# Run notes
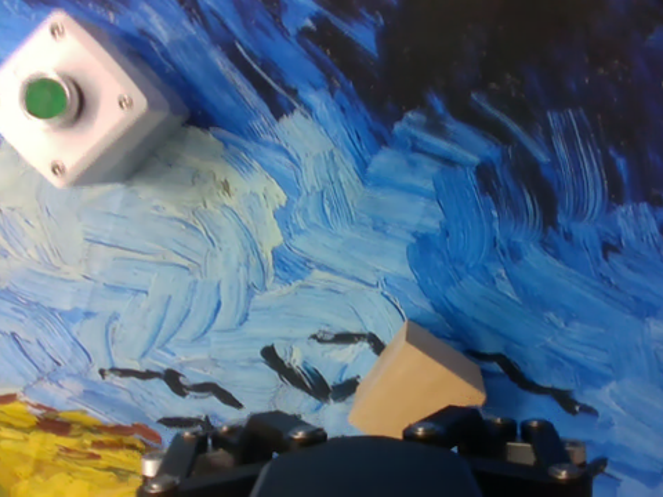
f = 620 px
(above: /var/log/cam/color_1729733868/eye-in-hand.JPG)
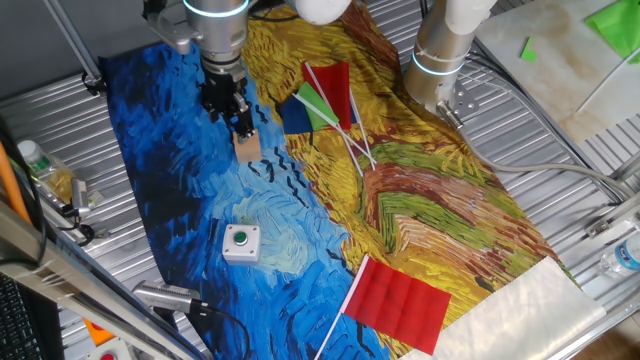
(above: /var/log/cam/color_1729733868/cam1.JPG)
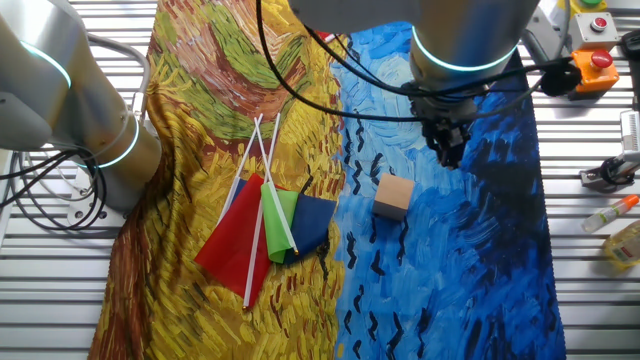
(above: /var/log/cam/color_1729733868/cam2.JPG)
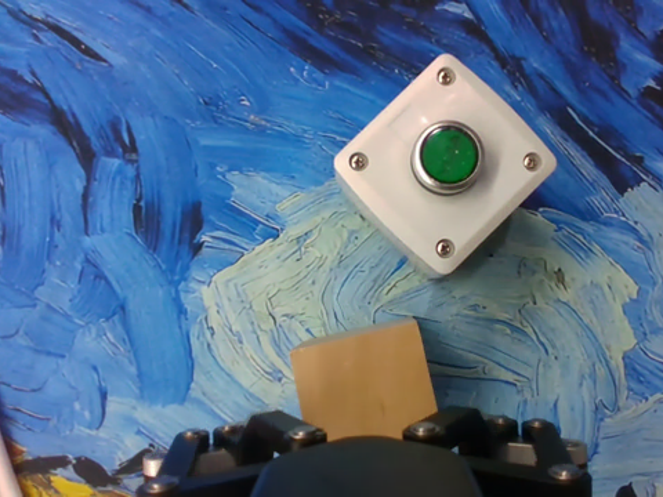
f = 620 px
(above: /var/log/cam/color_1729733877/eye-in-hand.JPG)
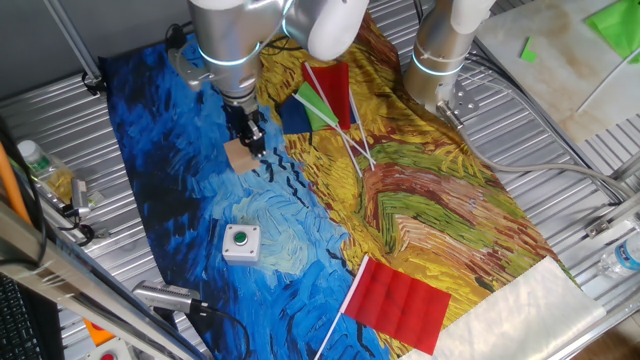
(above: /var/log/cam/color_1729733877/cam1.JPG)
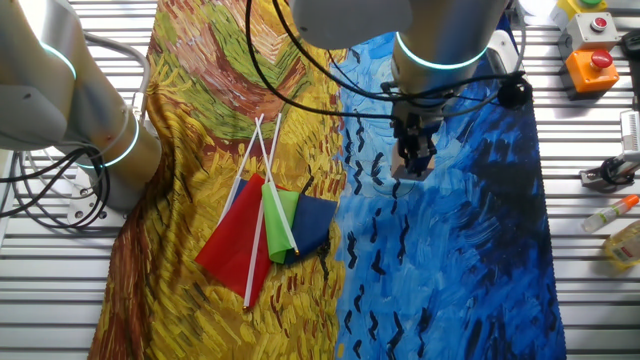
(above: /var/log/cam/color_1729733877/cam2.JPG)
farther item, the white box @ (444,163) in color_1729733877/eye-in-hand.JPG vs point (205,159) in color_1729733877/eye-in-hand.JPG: point (205,159) in color_1729733877/eye-in-hand.JPG
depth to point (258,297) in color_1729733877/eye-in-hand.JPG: 33.1 cm
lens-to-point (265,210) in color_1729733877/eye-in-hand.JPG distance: 33.5 cm
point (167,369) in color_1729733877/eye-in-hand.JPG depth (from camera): 33.1 cm
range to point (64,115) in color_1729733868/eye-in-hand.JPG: 34.2 cm
